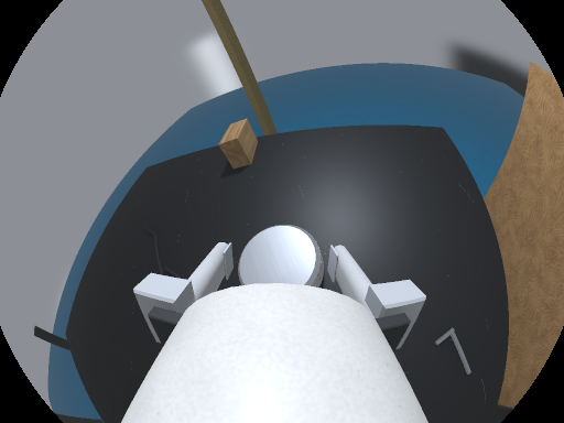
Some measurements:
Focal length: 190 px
The real-world distance between the can @ x=281, y=258 and the hex key @ x=454, y=336 is approximately 192 millimeters.
The real-world distance between the surface at x=442, y=351 and the block @ x=239, y=143 is approximately 402 millimeters.
The real-world distance between the surface at x=388, y=175 and the surface at x=123, y=318 is approximately 502 millimeters.
The real-world distance between the surface at x=188, y=246 and the surface at x=367, y=268 is approximately 255 millimeters.
The real-world distance between the surface at x=387, y=142 and the surface at x=408, y=207 is approximately 142 millimeters.
The distance from the camera to the hex key @ x=454, y=336 is 94 millimeters.
From the camera's viewpoint, the closer of the block @ x=239, y=143 and the can @ x=281, y=258 is the can.
